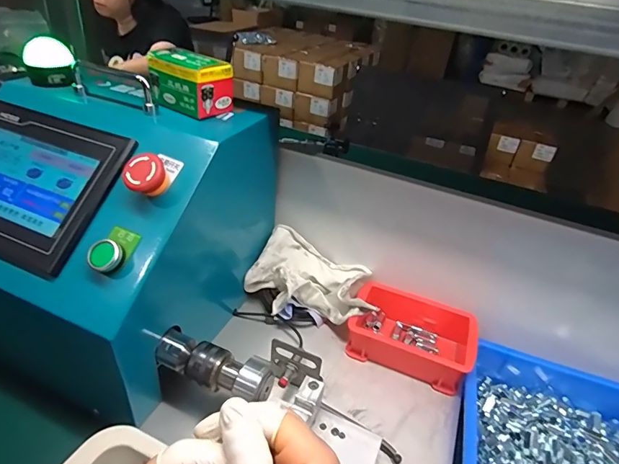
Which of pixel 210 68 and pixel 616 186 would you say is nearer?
pixel 210 68

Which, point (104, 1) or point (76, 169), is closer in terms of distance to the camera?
point (76, 169)

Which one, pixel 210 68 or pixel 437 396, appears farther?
pixel 437 396

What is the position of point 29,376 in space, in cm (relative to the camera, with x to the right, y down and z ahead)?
(-38.0, 19.6, 55.0)

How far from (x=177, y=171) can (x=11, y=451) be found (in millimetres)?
367

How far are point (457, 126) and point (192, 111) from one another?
6.493 ft

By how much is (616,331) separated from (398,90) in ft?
6.21

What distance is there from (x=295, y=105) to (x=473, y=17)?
1977 mm

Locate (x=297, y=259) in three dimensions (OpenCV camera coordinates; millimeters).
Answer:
(-17, 40, 583)

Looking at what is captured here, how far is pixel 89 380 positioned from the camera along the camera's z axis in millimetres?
588

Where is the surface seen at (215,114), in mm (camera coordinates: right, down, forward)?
(-103, -130, 447)

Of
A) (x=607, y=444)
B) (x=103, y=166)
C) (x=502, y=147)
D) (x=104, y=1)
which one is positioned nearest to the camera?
(x=103, y=166)

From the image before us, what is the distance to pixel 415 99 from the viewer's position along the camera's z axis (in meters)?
2.18

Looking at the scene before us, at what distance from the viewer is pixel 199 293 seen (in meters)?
0.56

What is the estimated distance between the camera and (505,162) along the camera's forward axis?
2346 mm

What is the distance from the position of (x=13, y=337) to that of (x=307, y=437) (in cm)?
49.4

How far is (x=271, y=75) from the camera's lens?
2.13 m

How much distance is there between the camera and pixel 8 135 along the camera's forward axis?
17.07 inches

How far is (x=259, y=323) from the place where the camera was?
0.54 metres

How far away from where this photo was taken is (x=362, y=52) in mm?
2450

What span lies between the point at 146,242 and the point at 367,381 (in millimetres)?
304

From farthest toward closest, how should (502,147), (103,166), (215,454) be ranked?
(502,147), (103,166), (215,454)

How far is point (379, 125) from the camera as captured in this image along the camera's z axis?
2236mm
